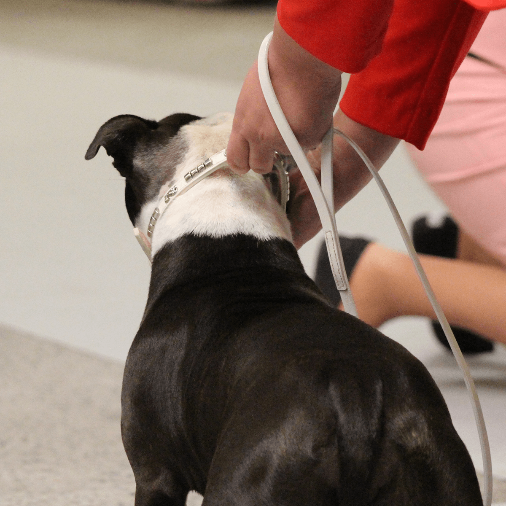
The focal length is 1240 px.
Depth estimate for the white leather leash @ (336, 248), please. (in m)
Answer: 0.994 m
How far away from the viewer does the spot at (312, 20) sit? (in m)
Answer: 0.937 m
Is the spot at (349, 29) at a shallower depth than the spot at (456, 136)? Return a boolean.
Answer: true
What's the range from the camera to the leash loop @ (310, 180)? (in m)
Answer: 0.996 m
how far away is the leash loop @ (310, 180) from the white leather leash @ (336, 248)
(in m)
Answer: 0.058 m
